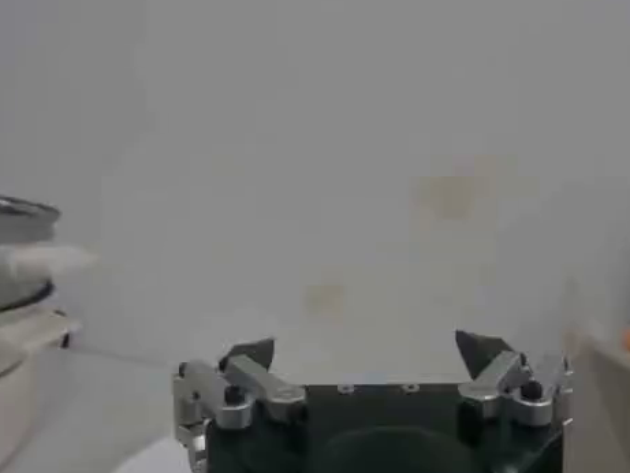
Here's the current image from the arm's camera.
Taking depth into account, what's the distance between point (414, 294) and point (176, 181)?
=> 0.378 metres
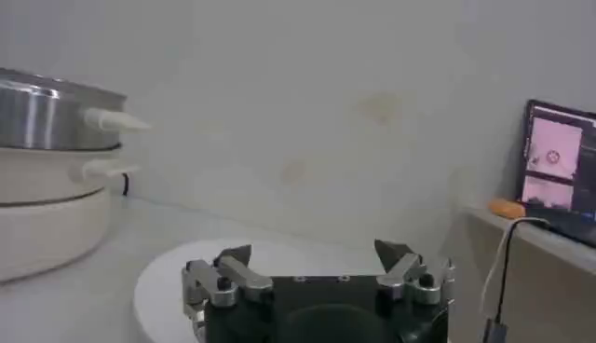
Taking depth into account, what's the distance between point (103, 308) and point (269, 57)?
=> 0.526 metres
